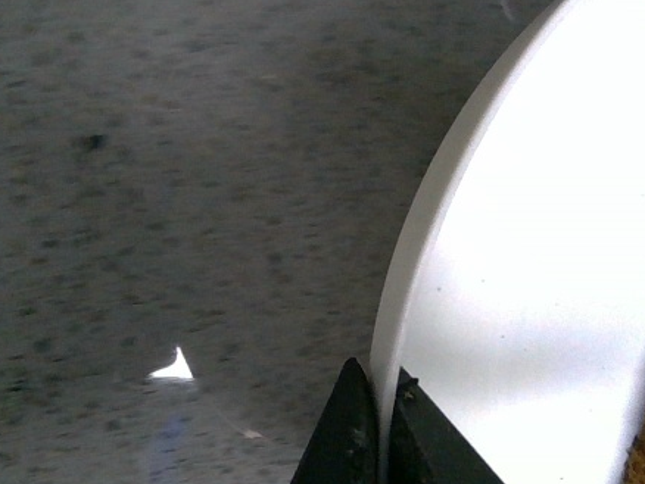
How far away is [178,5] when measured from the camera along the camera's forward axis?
0.130m

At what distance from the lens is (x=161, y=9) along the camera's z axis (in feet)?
0.420

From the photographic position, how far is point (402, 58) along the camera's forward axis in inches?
6.22

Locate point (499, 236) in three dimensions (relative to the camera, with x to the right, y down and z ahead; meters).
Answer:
(0.035, -0.001, 0.117)

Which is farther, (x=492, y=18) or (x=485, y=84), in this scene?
(x=492, y=18)

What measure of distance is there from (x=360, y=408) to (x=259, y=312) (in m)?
0.063

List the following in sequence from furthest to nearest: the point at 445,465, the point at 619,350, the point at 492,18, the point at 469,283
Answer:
the point at 492,18, the point at 619,350, the point at 469,283, the point at 445,465

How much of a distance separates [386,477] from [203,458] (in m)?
0.070

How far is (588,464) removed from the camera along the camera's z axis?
137 millimetres

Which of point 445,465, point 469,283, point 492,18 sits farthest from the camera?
point 492,18

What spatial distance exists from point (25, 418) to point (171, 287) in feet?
0.133

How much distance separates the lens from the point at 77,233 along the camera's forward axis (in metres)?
0.122

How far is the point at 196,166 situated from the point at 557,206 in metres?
0.079

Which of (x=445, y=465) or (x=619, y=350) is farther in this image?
(x=619, y=350)

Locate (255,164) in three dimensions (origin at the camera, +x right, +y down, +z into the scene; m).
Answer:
(-0.016, -0.018, 0.140)

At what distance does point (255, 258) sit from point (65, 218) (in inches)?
1.71

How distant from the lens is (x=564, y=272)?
5.05 inches

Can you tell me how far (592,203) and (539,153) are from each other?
21 mm

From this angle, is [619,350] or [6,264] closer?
[6,264]

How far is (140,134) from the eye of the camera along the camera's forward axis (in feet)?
0.417

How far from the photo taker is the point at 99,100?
123 millimetres

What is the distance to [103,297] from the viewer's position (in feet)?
0.410

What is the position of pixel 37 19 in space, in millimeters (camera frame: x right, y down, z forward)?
(-56, -44, 117)
